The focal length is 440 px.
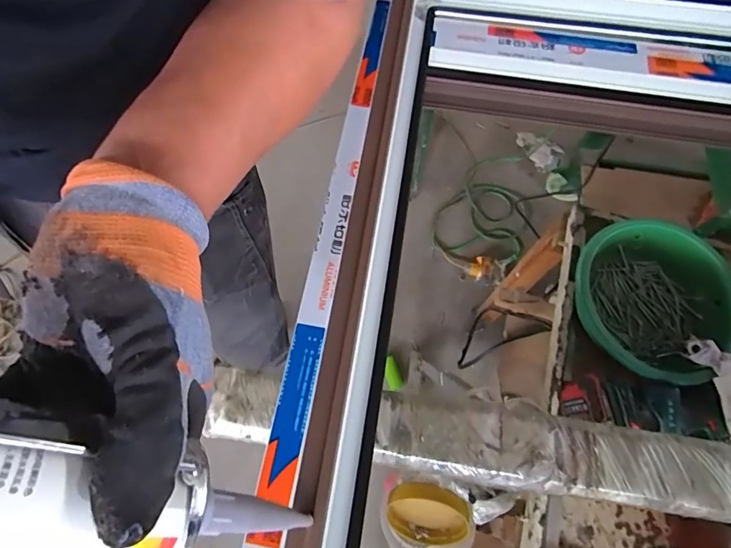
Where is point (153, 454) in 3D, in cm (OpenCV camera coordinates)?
(-6.9, 5.9, 14.1)

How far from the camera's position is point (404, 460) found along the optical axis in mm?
385

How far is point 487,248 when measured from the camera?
1385 mm

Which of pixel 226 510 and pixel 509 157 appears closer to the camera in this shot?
pixel 226 510

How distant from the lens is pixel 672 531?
554mm

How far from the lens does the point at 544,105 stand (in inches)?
20.14

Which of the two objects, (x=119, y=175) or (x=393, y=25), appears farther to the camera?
(x=393, y=25)

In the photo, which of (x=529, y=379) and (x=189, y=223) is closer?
(x=189, y=223)

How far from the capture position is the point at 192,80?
22.5 cm

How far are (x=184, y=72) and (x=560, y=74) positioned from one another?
1.320 ft

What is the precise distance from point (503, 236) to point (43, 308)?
137.7 centimetres

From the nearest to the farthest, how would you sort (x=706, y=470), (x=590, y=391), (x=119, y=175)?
(x=119, y=175) < (x=706, y=470) < (x=590, y=391)

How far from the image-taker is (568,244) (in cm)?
71.1

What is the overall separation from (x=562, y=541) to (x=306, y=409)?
441 mm

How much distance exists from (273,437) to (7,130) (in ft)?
0.928

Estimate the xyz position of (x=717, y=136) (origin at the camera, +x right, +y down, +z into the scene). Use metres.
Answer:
(0.407, -0.160, 0.526)

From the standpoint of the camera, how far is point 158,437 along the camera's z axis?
0.471 feet

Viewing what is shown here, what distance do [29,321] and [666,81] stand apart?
22.54 inches

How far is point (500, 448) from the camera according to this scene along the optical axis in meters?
0.381

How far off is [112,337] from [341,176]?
0.932 feet

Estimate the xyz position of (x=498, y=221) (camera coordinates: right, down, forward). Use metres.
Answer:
(0.427, -0.168, 1.442)

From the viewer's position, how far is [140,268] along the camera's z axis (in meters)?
0.162

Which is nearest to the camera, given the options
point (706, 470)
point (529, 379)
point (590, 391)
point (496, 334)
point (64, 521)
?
point (64, 521)
